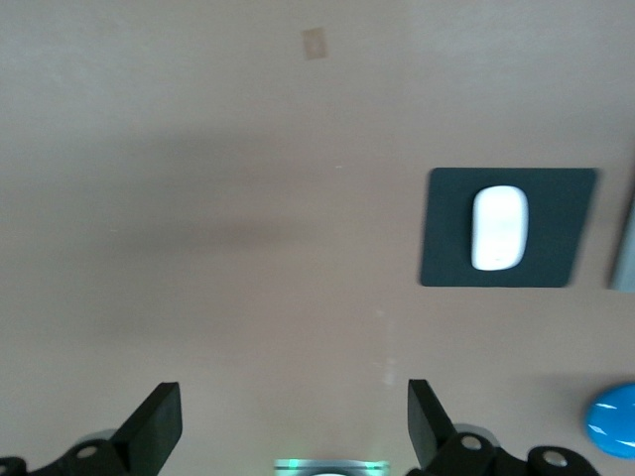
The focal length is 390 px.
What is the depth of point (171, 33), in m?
0.409
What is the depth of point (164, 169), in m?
0.471
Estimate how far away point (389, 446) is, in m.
0.645
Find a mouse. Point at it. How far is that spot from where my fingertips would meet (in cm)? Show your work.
Where the fingertips would meet: pixel (296, 387), depth ≈ 16.4 cm
Mouse: pixel (501, 210), depth ≈ 46.4 cm
Forward = object depth − fingertip depth = 46.4 − 16.4 = 30.0 cm
Right of the fingertips ≈ 23.0 cm
Down from the fingertips ≈ -10.1 cm
Distance = √(forward² + right² + down²) = √(30.0² + 23.0² + (-10.1)²) = 39.1 cm
